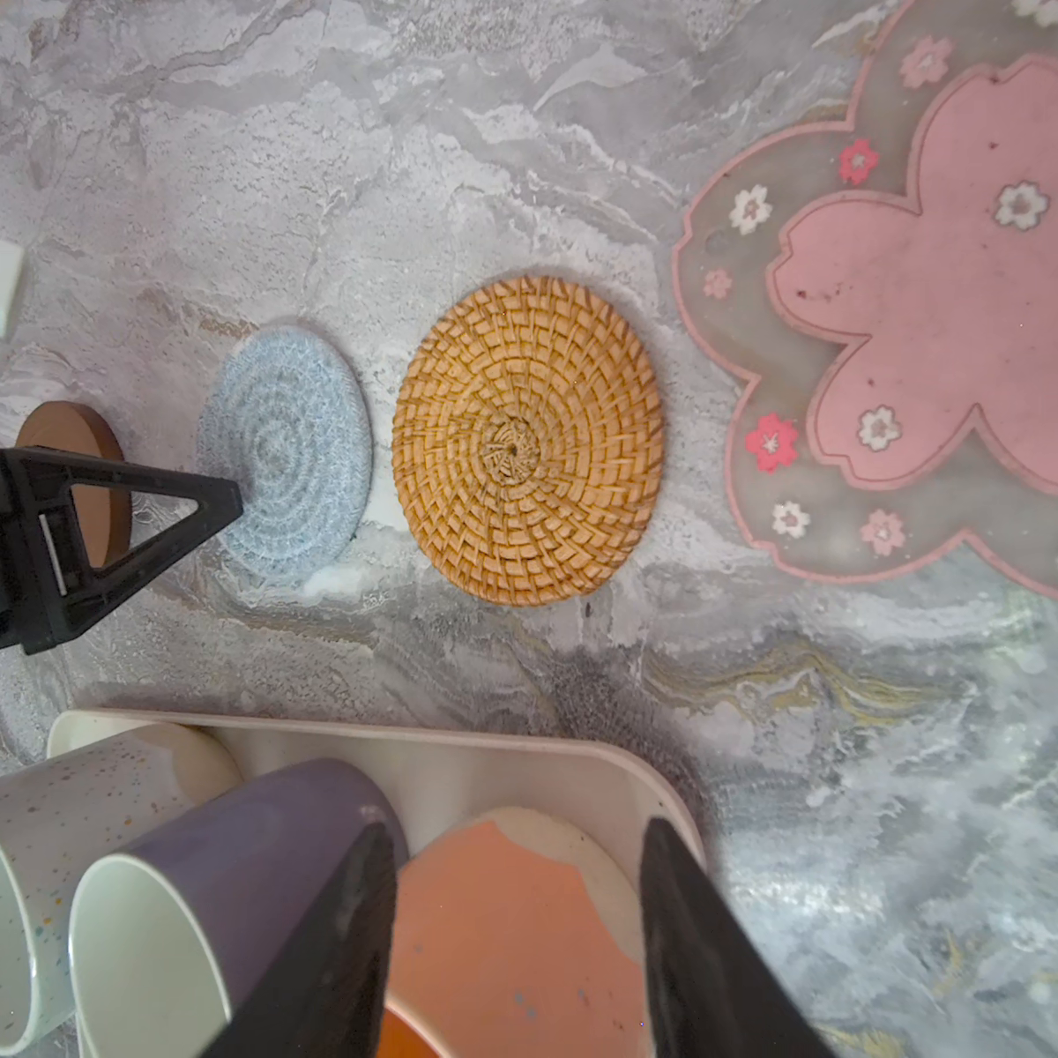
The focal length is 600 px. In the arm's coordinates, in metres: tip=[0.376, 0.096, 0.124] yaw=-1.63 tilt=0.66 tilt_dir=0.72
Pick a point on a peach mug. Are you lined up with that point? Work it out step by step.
Peach mug: pixel (513, 925)
Where the gripper would land if it went straight down: (669, 677)
Error right in the picture: about -0.024 m
Error up in the picture: about -0.048 m
Picture right, in the arm's axes = (cos(yaw), sin(yaw)) = (cos(-1.63), sin(-1.63)) = (-0.059, -0.998)
Picture up, in the arm's axes = (-sin(yaw), cos(yaw)) = (0.998, -0.059)
Move = error right * picture right + error up * picture up = -0.024 * (-0.059, -0.998) + (-0.048) * (0.998, -0.059) = (-0.046, 0.027) m
Goal = tip + move = (0.376, 0.096) + (-0.046, 0.027) = (0.330, 0.123) m
Length of the move = sqrt((-0.046)^2 + 0.027^2) = 0.053 m
Lined up (within 0.02 m)? 0.053 >= 0.02, so no
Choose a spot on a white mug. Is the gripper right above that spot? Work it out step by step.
White mug: pixel (27, 872)
Where the gripper would land if it went straight down: (669, 677)
Error right in the picture: about -0.198 m
Error up in the picture: about -0.066 m
Picture right, in the arm's axes = (cos(yaw), sin(yaw)) = (cos(-1.63), sin(-1.63)) = (-0.059, -0.998)
Picture up, in the arm's axes = (-sin(yaw), cos(yaw)) = (0.998, -0.059)
Move = error right * picture right + error up * picture up = -0.198 * (-0.059, -0.998) + (-0.066) * (0.998, -0.059) = (-0.054, 0.201) m
Goal = tip + move = (0.376, 0.096) + (-0.054, 0.201) = (0.322, 0.297) m
Length of the move = sqrt((-0.054)^2 + 0.201^2) = 0.208 m
Lined up (within 0.02 m)? 0.208 >= 0.02, so no
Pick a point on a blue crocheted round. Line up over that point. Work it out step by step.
Blue crocheted round: pixel (293, 447)
Where the gripper would land if it went straight down: (669, 677)
Error right in the picture: about -0.166 m
Error up in the picture: about 0.077 m
Picture right, in the arm's axes = (cos(yaw), sin(yaw)) = (cos(-1.63), sin(-1.63)) = (-0.059, -0.998)
Picture up, in the arm's axes = (-sin(yaw), cos(yaw)) = (0.998, -0.059)
Move = error right * picture right + error up * picture up = -0.166 * (-0.059, -0.998) + 0.077 * (0.998, -0.059) = (0.087, 0.161) m
Goal = tip + move = (0.376, 0.096) + (0.087, 0.161) = (0.463, 0.257) m
Length of the move = sqrt(0.087^2 + 0.161^2) = 0.183 m
Lined up to begin with (within 0.02 m)? 0.183 >= 0.02, so no
